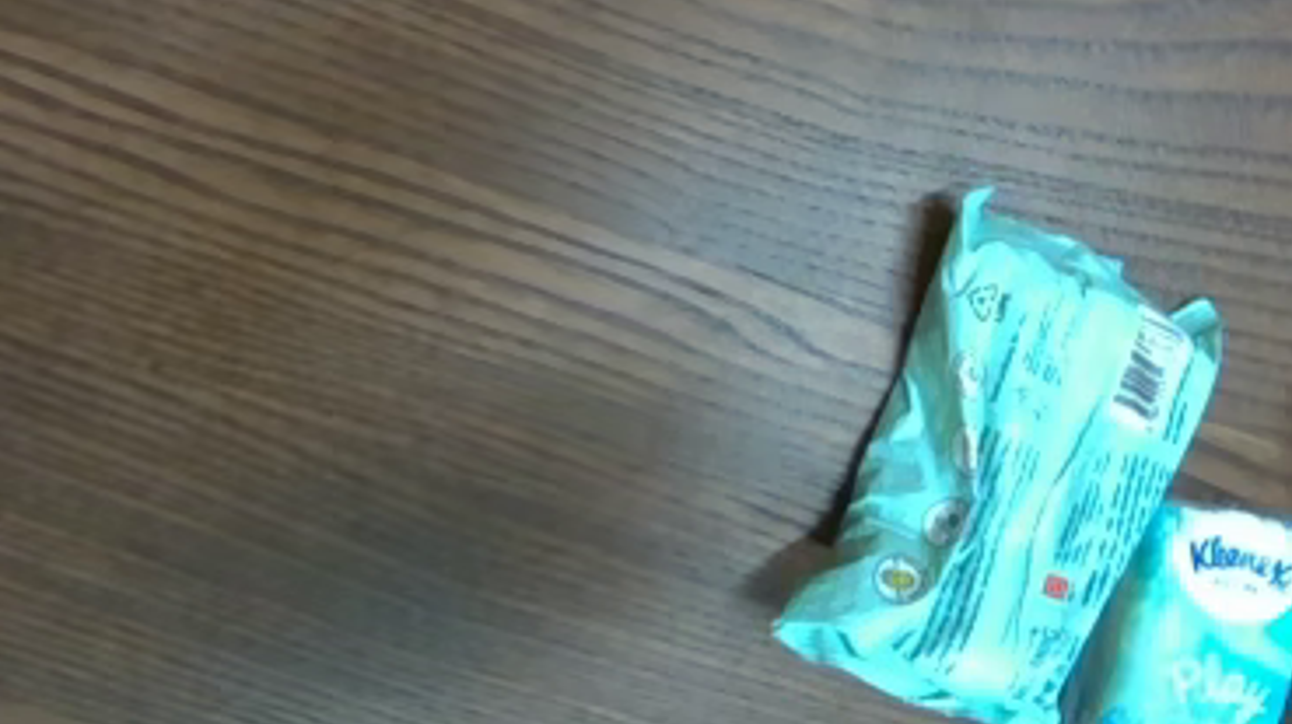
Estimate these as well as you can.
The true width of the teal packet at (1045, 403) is 6.9 cm.
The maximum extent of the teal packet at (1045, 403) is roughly 11.9 cm.
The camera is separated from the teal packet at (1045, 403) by 27.3 cm.
